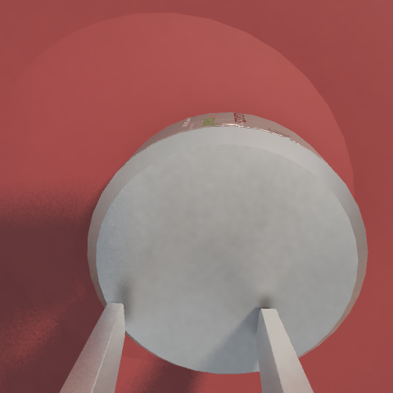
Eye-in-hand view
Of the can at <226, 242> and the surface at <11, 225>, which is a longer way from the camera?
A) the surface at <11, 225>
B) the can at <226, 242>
A) the surface at <11, 225>
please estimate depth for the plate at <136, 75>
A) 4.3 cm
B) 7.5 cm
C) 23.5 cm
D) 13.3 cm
D) 13.3 cm
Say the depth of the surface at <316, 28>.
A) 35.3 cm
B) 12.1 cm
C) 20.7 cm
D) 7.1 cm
B) 12.1 cm
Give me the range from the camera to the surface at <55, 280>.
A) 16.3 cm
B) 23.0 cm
A) 16.3 cm
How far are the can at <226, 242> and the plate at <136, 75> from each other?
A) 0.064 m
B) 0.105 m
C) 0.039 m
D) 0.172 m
A) 0.064 m
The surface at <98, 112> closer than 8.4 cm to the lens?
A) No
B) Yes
A) No
